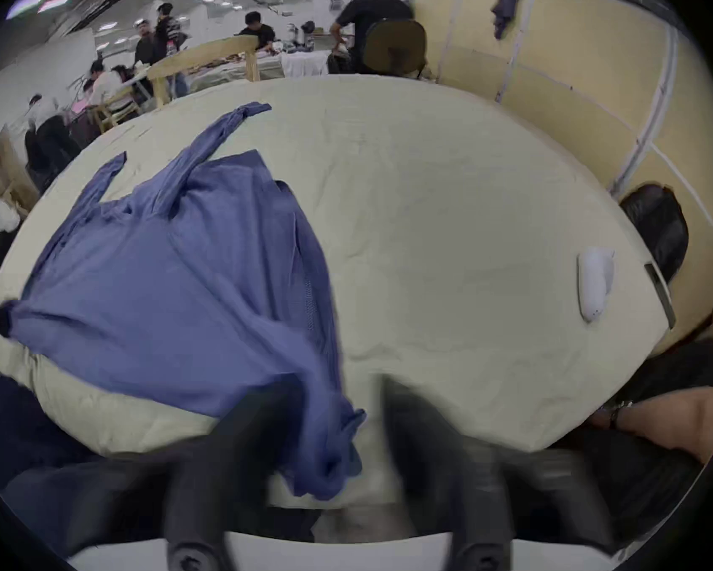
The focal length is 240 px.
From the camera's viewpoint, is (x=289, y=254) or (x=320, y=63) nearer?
(x=289, y=254)

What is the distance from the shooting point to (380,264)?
21.6 centimetres

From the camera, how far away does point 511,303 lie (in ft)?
0.662

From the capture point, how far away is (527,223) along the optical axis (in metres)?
0.270

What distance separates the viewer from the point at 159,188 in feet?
0.751

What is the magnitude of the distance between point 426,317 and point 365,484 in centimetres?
13.4

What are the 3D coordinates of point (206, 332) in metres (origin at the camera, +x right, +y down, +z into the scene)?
(-0.104, 0.034, 0.143)

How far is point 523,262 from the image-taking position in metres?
0.230

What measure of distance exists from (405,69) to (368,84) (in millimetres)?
787

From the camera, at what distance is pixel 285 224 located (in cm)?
19.8

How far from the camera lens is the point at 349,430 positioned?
0.451 ft

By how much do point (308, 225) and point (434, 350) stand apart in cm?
15.3

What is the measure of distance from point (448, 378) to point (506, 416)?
0.206 feet

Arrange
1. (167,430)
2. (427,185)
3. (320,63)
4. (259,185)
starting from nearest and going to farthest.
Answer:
(167,430) < (259,185) < (427,185) < (320,63)

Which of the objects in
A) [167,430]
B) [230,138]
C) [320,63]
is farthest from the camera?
[320,63]

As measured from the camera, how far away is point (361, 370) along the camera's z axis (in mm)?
166

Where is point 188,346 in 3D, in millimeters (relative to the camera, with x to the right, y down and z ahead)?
(-117, 45, 136)

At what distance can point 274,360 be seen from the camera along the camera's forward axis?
0.139 meters

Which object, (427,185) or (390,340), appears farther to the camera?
(427,185)

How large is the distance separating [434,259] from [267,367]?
174 mm

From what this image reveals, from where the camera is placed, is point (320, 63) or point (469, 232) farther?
point (320, 63)

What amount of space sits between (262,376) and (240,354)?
21mm

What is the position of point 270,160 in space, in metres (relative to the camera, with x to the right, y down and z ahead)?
(-0.124, -0.182, 0.304)
